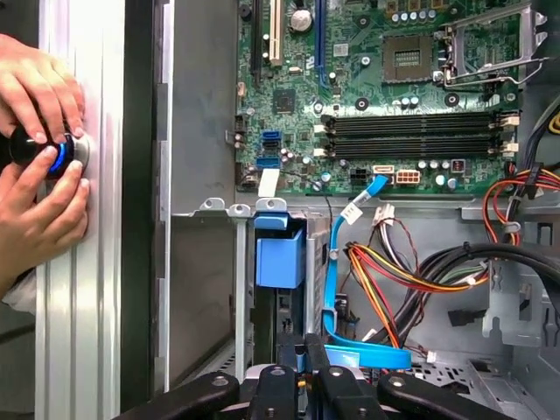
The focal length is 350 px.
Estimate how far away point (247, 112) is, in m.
0.33
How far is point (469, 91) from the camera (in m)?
0.29
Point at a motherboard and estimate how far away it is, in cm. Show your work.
Position in the image: (359, 89)
Edge pixels: (237, 98), (520, 98)
Apparent span = 520 - 237 = 283 px
Real span ~ 24.6 cm
Distance = focal length * real span / apparent span = 350 * 24.6 / 283 = 30.4 cm
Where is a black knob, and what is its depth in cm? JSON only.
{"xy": [24, 149], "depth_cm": 36.7}
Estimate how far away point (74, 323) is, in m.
0.41
